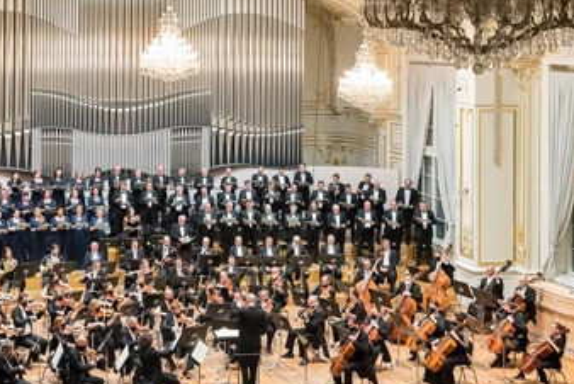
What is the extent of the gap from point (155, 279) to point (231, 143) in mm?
7577

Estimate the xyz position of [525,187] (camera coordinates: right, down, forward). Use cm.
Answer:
(340, -6, 1809)

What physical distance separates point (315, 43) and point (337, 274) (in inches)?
323

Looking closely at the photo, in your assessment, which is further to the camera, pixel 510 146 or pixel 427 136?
pixel 427 136

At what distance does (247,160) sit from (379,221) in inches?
152

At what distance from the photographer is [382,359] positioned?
15.2 m

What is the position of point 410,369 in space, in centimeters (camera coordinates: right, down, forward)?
(147, 212, 1524)

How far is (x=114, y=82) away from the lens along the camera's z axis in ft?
75.0

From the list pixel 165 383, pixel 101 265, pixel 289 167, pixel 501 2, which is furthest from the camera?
pixel 289 167

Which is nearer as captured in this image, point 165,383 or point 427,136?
point 165,383

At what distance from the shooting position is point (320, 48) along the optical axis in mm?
24001

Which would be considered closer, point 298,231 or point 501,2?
point 501,2

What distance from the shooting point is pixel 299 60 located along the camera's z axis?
2342 centimetres

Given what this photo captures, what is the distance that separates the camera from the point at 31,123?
2240 centimetres

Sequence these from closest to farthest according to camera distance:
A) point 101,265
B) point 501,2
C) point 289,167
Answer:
point 501,2, point 101,265, point 289,167

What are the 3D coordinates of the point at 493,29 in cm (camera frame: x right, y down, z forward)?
(139, -109, 850)

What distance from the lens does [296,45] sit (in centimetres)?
2334

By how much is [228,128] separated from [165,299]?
30.0 feet

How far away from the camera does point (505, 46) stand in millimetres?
8392

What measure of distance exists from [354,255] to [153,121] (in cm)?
488

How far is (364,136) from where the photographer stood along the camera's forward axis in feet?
78.6

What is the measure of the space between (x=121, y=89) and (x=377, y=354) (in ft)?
32.9

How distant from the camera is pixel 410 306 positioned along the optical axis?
50.7 feet
